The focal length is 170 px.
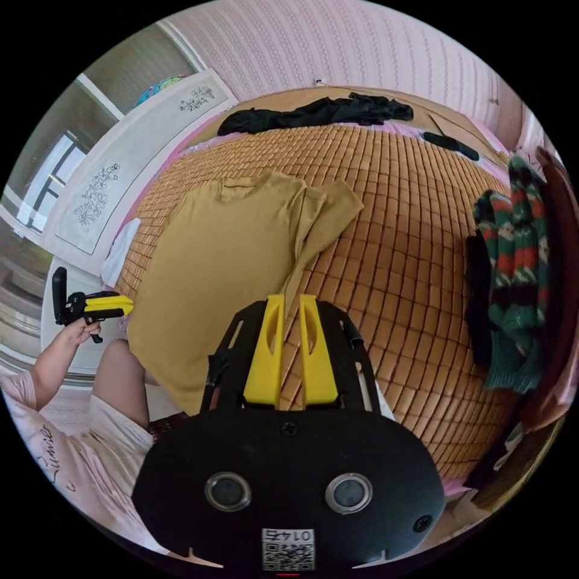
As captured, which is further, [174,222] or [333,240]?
[174,222]

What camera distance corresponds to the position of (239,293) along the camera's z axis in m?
0.302

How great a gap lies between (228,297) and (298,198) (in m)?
0.254

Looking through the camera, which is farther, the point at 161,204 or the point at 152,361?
the point at 161,204

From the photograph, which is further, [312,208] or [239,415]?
[312,208]

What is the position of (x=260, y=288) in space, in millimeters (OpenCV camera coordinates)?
(-50, -11, 295)

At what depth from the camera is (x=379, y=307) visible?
234mm

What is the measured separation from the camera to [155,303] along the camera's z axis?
36.9 cm

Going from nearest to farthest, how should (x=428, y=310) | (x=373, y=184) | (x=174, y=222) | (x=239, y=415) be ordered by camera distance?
(x=239, y=415)
(x=428, y=310)
(x=373, y=184)
(x=174, y=222)

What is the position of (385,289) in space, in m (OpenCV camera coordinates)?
(0.150, -0.008, 0.238)

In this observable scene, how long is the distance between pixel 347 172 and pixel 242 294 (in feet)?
1.186

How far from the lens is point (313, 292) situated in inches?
10.53

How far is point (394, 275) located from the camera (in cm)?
23.8

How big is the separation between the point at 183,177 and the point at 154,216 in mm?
217

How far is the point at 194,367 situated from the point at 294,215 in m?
0.367

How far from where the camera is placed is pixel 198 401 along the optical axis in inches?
10.63

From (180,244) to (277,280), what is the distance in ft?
1.062

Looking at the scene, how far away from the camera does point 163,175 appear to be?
0.676m

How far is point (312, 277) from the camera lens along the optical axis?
0.903ft

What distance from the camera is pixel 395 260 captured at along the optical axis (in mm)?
244

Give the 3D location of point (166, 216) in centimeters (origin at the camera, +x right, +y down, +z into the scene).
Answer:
(-45.1, -28.7, 48.3)

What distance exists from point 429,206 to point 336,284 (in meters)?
0.272

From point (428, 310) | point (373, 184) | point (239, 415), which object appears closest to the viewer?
point (239, 415)
